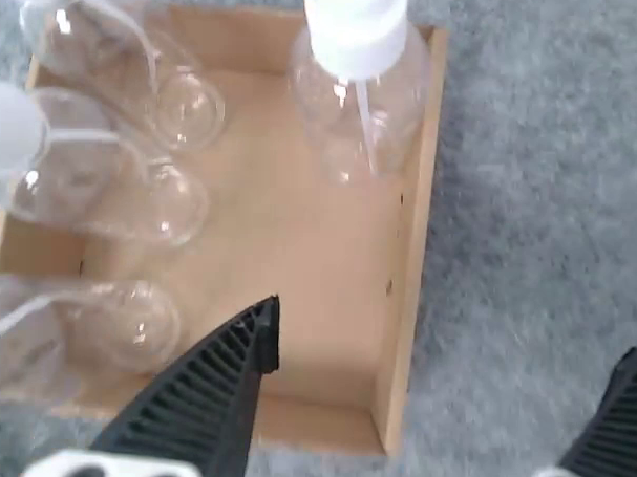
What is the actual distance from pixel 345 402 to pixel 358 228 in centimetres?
9.2

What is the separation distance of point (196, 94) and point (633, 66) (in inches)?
9.36

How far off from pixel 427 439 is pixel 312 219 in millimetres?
127

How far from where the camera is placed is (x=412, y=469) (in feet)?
0.744

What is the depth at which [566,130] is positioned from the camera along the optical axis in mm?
247

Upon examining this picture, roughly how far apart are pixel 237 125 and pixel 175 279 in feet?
0.312

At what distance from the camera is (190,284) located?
263 millimetres

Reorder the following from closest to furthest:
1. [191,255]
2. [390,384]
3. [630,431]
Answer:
[630,431] → [390,384] → [191,255]

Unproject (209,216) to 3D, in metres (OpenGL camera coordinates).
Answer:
(-0.062, 0.012, -0.269)

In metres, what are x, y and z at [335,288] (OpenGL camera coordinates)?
(0.009, -0.027, -0.257)

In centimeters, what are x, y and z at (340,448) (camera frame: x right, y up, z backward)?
(0.9, -8.6, -19.4)

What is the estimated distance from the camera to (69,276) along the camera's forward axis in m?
0.260

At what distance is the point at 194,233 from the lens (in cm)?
26.7

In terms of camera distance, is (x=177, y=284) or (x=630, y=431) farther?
(x=177, y=284)

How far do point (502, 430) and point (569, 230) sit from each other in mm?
104

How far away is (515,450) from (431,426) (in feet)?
0.132

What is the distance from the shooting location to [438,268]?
0.793 feet

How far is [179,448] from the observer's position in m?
0.087

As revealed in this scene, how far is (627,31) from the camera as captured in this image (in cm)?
25.3

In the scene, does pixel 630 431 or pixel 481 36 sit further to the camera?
pixel 481 36

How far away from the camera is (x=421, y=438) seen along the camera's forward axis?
0.228m

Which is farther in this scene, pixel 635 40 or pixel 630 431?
pixel 635 40

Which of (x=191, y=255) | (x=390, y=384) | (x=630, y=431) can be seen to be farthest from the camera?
(x=191, y=255)
